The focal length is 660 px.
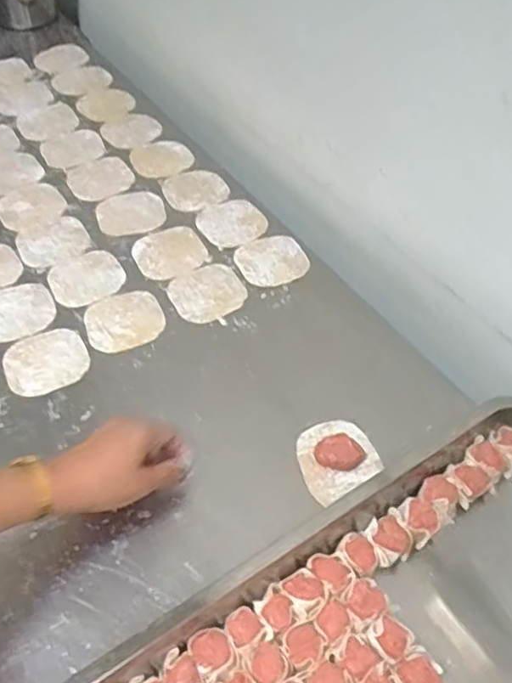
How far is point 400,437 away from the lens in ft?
2.05

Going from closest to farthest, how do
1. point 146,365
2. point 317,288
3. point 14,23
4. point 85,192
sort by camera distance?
1. point 146,365
2. point 317,288
3. point 85,192
4. point 14,23

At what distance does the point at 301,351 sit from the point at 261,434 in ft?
0.36

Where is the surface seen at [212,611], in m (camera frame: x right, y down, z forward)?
(-0.032, 0.198, 0.475)

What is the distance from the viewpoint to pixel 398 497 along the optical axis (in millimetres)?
558

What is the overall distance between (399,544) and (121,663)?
0.23m

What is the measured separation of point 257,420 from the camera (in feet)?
2.06

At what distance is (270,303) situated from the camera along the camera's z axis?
724 mm

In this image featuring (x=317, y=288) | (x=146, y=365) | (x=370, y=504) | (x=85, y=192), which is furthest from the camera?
(x=85, y=192)

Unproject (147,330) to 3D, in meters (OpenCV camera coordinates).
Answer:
(-0.115, -0.012, 0.691)

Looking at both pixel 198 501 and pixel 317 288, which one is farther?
pixel 317 288

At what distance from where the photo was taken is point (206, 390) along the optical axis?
64.3 centimetres

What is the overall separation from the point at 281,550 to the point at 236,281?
0.34m

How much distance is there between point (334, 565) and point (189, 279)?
35.9cm

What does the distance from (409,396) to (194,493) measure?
9.25 inches

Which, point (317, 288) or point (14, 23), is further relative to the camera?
point (14, 23)

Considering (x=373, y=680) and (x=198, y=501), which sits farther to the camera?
(x=198, y=501)

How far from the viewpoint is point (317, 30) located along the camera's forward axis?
1.10 metres

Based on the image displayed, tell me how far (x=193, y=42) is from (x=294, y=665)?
3.345ft

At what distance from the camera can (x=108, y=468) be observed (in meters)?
0.49

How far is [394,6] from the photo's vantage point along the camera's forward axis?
1030 millimetres

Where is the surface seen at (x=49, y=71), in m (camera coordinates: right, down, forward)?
(-0.309, -0.403, 0.986)

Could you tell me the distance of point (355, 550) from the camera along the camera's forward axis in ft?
1.71
